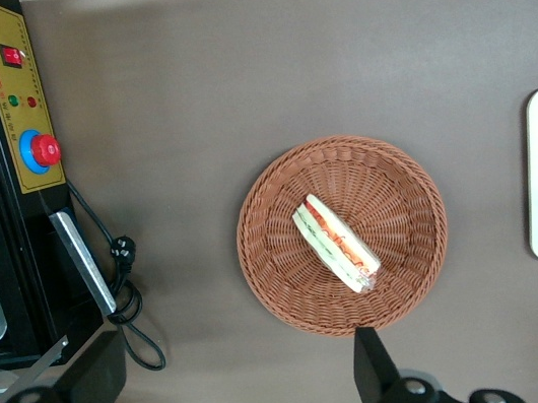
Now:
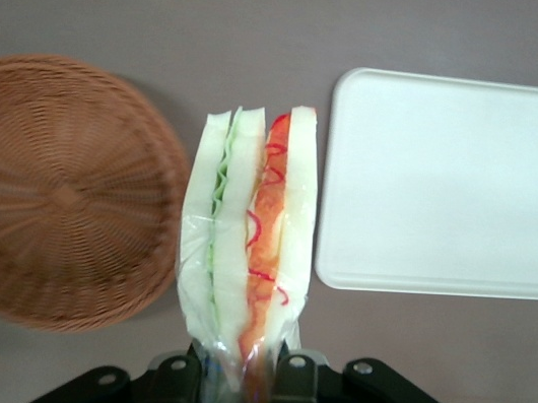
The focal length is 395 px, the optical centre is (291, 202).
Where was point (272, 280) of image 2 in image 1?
out of view
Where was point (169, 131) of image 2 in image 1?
[422, 169]
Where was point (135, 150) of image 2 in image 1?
[385, 188]
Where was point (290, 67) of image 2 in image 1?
[488, 99]
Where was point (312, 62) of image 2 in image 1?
[504, 91]
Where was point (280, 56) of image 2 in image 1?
[479, 93]
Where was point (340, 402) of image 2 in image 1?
on the gripper
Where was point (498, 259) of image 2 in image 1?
out of view
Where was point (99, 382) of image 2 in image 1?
on the gripper
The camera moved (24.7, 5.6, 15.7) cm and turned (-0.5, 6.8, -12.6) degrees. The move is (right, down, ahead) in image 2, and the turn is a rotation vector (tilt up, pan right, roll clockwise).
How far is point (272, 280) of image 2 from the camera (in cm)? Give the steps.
Same point in image 1: out of view, so can't triangulate
Depth ≈ 12.1 cm
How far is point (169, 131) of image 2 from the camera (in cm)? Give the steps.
Same point in image 1: (422, 169)
Lens distortion: small
With the camera's turn undone = (422, 169) rotated by (0.5, -6.8, 12.6) degrees = (376, 190)
Shift in x = 376 − 169 = 207 px
Pixels from centre = 376 − 291 = 85 px
Depth = (focal length × move right − pixels from centre × move ahead) / shift = (395 × 24.7 − 85 × 15.7) / 207 = (9756.5 − 1334.5) / 207 = 8422 / 207 = 40.7 cm
